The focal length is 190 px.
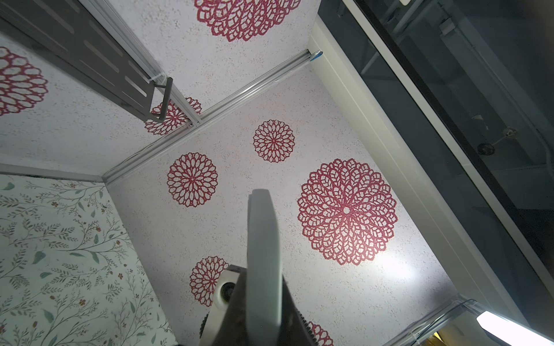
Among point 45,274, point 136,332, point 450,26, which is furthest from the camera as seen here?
point 450,26

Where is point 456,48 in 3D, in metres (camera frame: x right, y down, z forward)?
(1.678, -0.987, 1.654)

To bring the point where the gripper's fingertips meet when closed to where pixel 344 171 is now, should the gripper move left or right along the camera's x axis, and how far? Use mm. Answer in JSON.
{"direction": "right", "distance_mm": 339}

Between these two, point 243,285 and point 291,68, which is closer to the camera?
point 243,285

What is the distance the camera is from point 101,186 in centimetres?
70.6

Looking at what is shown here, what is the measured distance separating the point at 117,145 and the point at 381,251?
102.4cm

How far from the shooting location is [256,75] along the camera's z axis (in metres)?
0.771

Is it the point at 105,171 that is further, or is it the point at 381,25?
the point at 381,25

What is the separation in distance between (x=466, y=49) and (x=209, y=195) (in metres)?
2.328

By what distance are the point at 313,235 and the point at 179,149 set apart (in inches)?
24.85

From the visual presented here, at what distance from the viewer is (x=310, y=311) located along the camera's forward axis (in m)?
0.722

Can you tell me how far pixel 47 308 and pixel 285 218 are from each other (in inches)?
25.69

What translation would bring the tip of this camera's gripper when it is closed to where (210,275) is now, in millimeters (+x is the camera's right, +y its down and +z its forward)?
(-191, 324, 653)

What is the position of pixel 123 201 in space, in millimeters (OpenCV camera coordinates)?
(-555, 114, 787)

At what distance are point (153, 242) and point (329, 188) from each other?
723mm

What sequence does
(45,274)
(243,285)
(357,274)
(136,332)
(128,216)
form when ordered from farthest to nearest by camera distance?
1. (128,216)
2. (357,274)
3. (136,332)
4. (45,274)
5. (243,285)

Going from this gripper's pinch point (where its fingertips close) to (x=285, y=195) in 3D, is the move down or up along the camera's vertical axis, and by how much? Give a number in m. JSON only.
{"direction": "down", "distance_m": 0.036}

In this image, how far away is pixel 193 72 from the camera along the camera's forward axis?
0.575 meters

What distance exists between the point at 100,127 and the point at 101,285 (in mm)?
411

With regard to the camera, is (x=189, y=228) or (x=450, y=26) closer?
(x=189, y=228)

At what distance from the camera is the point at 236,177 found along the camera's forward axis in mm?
787

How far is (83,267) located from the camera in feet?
1.640

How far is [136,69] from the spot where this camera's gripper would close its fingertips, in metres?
0.501

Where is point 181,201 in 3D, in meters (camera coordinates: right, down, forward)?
(-0.318, 0.111, 0.783)

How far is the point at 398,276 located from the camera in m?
0.726

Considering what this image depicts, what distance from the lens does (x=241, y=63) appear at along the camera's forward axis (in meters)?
0.660

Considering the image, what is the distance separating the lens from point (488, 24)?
4.896 feet
